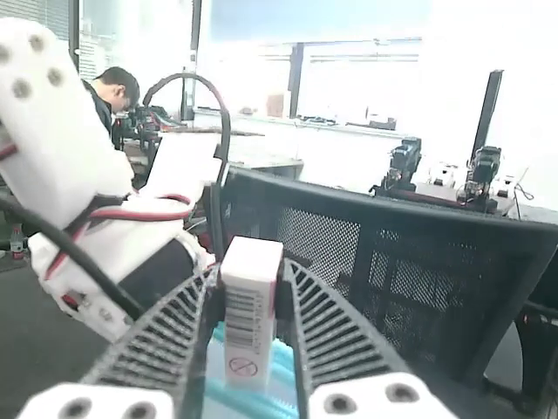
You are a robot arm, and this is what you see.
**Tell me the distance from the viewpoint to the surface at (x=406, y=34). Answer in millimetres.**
Maybe 2186 mm.

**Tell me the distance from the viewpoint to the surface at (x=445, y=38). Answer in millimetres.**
Maybe 2089 mm.

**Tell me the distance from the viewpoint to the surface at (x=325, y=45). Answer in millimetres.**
Maybe 2473 mm.

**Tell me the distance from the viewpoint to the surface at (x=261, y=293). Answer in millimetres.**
Maybe 120 mm.

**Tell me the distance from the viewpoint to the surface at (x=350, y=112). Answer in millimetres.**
Maybe 2420 mm.

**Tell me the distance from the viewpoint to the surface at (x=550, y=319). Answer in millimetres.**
Maybe 1308 mm.

